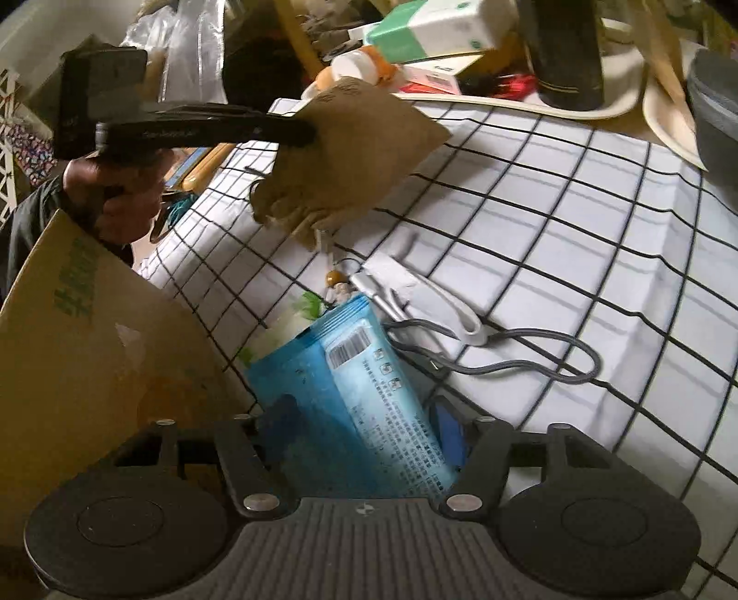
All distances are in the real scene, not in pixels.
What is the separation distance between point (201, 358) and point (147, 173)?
15.1 centimetres

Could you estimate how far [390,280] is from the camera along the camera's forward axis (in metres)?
0.210

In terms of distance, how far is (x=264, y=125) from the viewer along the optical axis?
19.7cm

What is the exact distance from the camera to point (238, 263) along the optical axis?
30.8cm

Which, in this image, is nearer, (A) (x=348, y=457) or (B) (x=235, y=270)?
(A) (x=348, y=457)

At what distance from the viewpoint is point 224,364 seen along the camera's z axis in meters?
0.254

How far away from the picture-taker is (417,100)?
0.307 metres

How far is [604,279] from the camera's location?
5.96 inches

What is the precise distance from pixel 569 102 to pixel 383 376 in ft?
0.885

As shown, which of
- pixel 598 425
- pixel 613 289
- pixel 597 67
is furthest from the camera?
pixel 597 67

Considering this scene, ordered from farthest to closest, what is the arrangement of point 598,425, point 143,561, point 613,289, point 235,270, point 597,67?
point 235,270 > point 597,67 > point 613,289 > point 598,425 > point 143,561

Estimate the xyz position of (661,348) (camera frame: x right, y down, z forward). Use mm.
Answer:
(143, 13, 121)

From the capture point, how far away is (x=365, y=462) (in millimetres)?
124

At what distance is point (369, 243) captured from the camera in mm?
242

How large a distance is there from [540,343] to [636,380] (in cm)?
5.4

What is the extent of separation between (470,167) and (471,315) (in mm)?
136

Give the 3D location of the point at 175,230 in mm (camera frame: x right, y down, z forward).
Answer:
(-274, -131, 431)

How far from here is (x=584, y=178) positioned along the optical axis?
0.183m

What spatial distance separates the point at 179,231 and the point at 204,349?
0.849ft

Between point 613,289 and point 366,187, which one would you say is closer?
point 613,289

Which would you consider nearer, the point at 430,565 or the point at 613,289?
the point at 430,565

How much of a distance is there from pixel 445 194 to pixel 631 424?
0.190 m

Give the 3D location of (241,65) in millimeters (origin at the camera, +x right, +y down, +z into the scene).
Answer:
(-247, -512, 518)
